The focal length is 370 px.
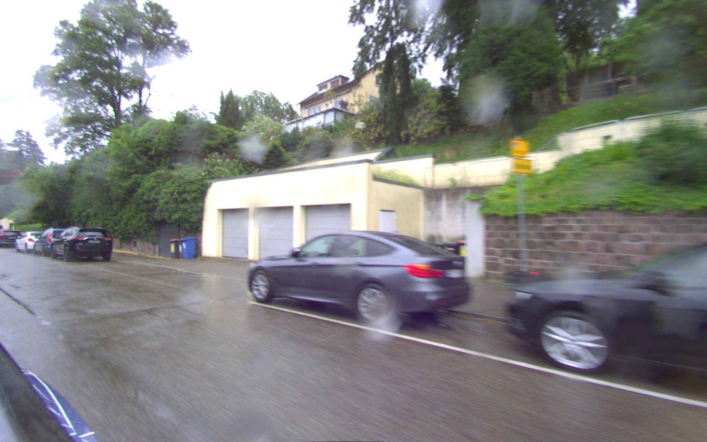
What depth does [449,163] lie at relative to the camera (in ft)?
52.3

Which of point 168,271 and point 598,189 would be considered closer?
point 598,189

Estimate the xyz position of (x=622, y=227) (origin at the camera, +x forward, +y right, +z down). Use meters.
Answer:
(7.89, 5.88, 0.16)

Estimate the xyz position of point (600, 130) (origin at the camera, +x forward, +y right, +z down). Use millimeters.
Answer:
(12129, 8341, -2877)

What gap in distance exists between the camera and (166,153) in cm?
2070

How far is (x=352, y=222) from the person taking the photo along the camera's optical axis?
13.2m

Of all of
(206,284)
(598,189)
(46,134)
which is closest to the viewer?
(598,189)

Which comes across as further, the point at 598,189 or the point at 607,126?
the point at 607,126

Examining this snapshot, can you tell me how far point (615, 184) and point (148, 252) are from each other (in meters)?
24.4

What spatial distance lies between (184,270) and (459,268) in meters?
11.5

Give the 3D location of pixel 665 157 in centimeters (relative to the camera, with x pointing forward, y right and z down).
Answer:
(748, 647, -124)

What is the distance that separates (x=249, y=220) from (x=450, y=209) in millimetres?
8634

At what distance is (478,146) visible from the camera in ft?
54.1

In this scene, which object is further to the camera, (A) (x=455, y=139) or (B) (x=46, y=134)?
(B) (x=46, y=134)

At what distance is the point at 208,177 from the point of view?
1875cm

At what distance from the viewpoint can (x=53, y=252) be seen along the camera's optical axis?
1914cm

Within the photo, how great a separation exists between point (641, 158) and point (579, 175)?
5.55ft

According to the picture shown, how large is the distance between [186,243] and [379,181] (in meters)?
11.0

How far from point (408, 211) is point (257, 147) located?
32.9 ft

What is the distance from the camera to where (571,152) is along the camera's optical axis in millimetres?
11000

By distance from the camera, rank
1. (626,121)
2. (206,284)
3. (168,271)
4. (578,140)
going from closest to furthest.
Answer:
(626,121), (578,140), (168,271), (206,284)

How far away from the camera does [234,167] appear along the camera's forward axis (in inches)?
756

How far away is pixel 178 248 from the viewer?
1949 cm
